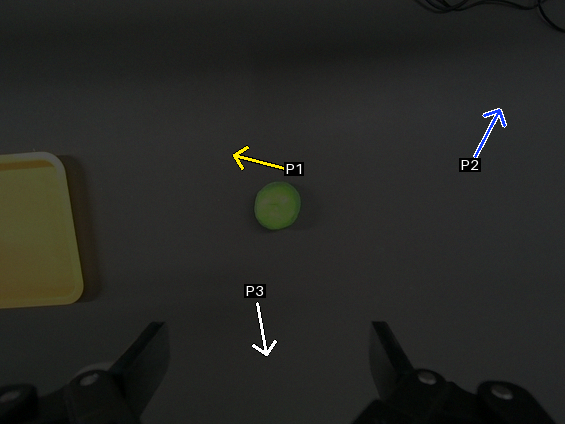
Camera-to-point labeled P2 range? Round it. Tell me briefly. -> It's about 55cm away.
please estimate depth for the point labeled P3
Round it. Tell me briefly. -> It's roughly 62cm from the lens.
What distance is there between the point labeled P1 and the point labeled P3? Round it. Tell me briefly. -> roughly 36cm
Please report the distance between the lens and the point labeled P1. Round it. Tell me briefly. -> The camera is 58cm from the point labeled P1.
